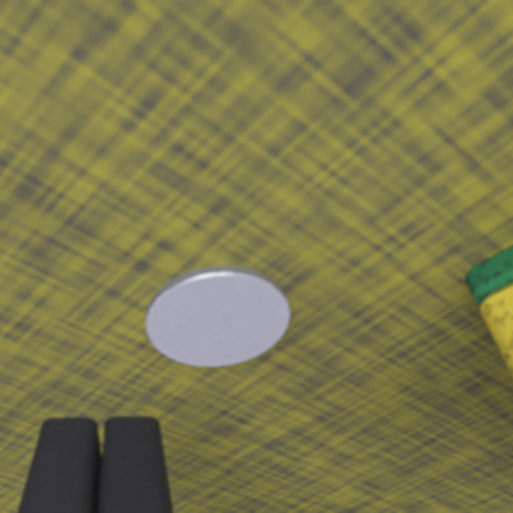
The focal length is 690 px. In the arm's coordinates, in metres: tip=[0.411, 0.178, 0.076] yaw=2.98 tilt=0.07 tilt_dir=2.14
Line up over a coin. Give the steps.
Coin: at (217, 315)
Going straight down, the gripper lands at: (106, 332)
Error right in the picture ≈ 0.019 m
Error up in the picture ≈ 0.005 m
Picture right, in the arm's axes = (cos(yaw), sin(yaw)) = (cos(2.98), sin(2.98)) = (-0.987, 0.161)
Picture up, in the arm's axes = (-sin(yaw), cos(yaw)) = (-0.161, -0.987)
Move = error right × picture right + error up × picture up = 0.019 × (-0.987, 0.161) + 0.005 × (-0.161, -0.987) = (-0.020, -0.002) m
Goal = tip + move = (0.411, 0.178) + (-0.020, -0.002) = (0.391, 0.176) m
Length of the move = √((-0.020)² + (-0.002)²) = 0.02010 m
Already lined up (within 0.02 m)? 0.02010 ≥ 0.02, so no
